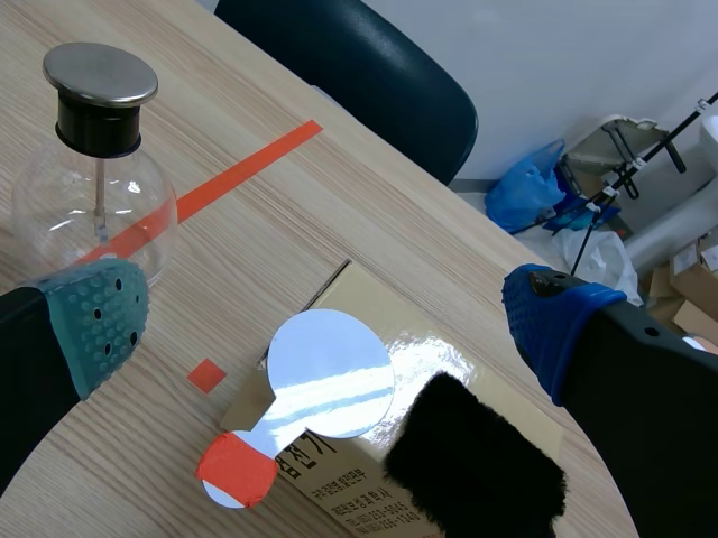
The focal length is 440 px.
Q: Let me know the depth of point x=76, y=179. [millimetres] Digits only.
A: 239
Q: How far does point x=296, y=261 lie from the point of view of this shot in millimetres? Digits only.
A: 395
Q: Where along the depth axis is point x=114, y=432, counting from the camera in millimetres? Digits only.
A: 260
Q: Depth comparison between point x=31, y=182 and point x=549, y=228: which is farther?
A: point x=549, y=228
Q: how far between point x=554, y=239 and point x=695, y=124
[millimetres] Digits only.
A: 748
